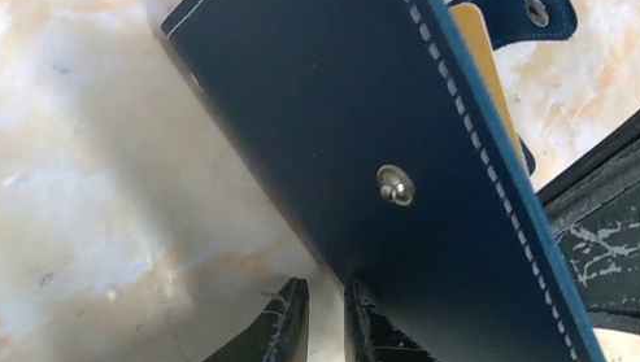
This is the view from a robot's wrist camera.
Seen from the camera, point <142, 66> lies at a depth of 14.0 cm.
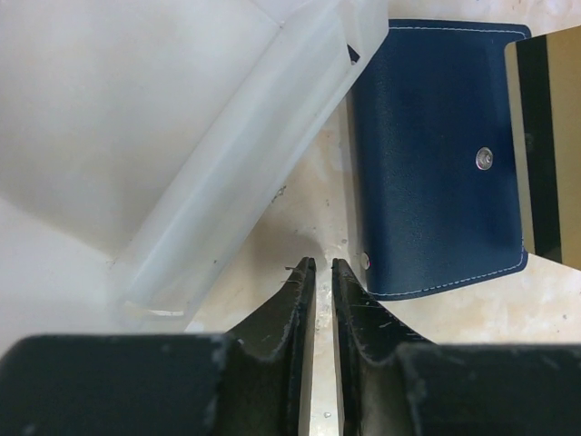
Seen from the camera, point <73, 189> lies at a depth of 13.0 cm.
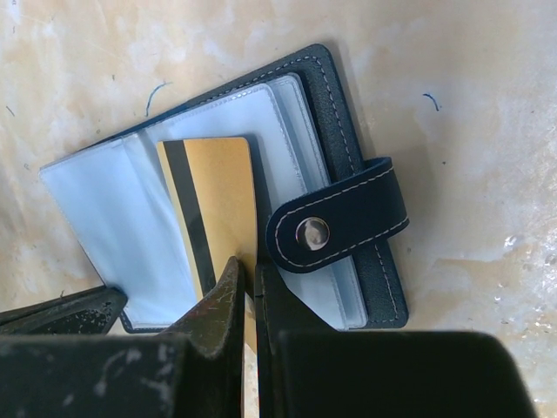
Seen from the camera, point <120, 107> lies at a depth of 16.5 cm.
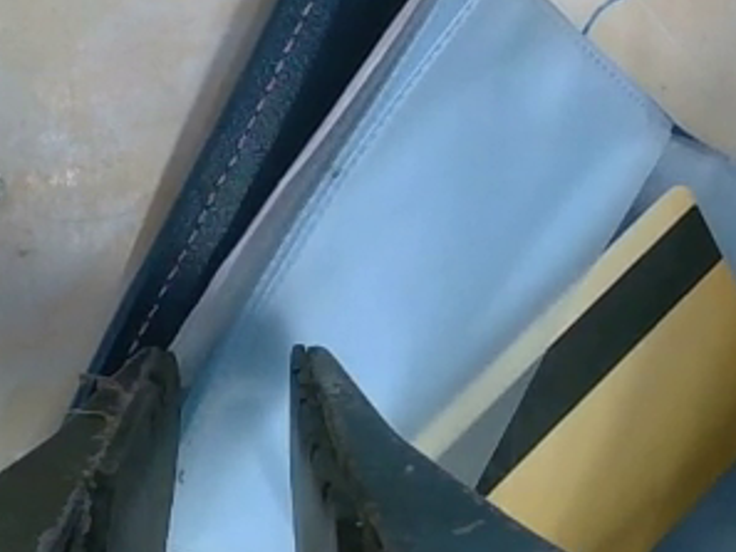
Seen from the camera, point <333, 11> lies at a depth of 13.6 cm.
